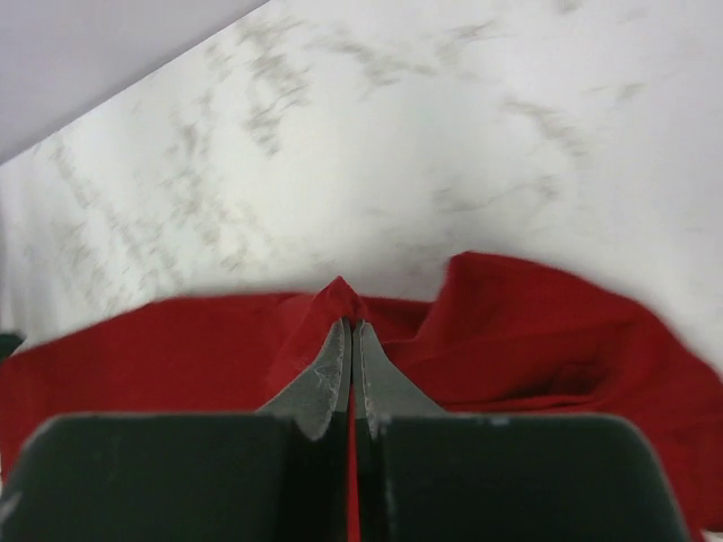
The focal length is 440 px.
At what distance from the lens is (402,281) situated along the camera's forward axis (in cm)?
32.1

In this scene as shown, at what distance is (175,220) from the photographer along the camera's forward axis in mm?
406

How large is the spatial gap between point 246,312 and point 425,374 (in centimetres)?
15.9

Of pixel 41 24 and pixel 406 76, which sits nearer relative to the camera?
pixel 406 76

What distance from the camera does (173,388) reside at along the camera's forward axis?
38.9 centimetres

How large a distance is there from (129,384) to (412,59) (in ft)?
1.23

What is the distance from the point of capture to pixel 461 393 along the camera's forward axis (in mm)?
289

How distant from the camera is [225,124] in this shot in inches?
15.42

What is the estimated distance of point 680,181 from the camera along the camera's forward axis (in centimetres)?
26.2

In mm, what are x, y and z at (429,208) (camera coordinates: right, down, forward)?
(50, -46, 317)

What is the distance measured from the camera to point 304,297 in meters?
0.34

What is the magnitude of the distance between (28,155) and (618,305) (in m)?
0.60

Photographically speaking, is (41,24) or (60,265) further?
(60,265)

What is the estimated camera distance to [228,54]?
39.6 centimetres

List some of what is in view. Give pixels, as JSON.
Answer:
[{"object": "peak", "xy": [351, 296]}]

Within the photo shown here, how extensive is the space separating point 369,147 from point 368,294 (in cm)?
11.2

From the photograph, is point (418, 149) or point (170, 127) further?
point (170, 127)

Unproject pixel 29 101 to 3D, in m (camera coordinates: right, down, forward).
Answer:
(-0.328, -0.170, 0.435)
